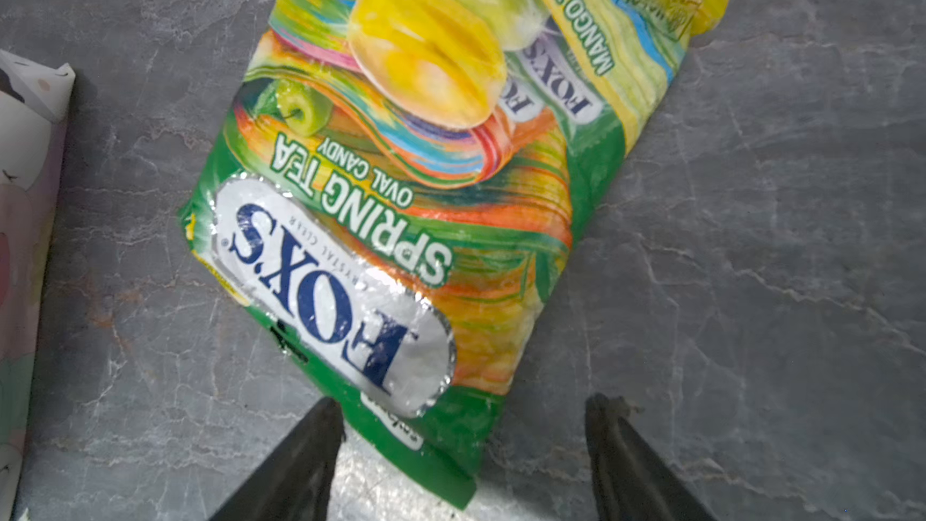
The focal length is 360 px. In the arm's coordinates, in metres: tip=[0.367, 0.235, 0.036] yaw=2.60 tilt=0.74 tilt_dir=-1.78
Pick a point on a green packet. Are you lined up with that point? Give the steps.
Green packet: pixel (404, 181)
Where the gripper would land, going straight down: (459, 414)
Gap right in the image ≈ -0.011 m
Gap up in the image ≈ 0.057 m
Image right, in the arm's axes = (cos(yaw), sin(yaw)) = (cos(2.60), sin(2.60)) = (-0.857, 0.516)
Image up, in the arm's axes = (-sin(yaw), cos(yaw)) = (-0.516, -0.857)
Move = gap right * image right + gap up * image up = -0.011 * (-0.857, 0.516) + 0.057 * (-0.516, -0.857) = (-0.020, -0.055) m
New position = tip + move = (0.367, 0.235) + (-0.020, -0.055) = (0.347, 0.180) m
Distance to move = sqrt((-0.020)^2 + (-0.055)^2) = 0.059 m
Lined up (within 0.02 m)? 0.059 >= 0.02, so no
